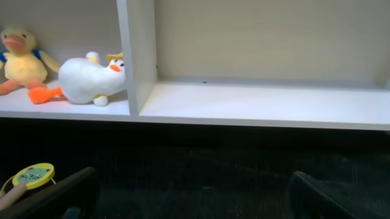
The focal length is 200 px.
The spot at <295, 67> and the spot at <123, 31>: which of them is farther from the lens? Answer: The spot at <295, 67>.
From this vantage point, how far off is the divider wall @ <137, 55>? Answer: 12 inches.
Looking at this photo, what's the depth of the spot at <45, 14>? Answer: 16 inches.
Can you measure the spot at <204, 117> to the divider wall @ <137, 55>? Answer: 6 inches.
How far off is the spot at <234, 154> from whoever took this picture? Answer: 14 inches.
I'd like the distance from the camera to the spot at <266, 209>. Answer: 10 inches.
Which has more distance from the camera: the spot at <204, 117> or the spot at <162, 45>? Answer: The spot at <162, 45>.
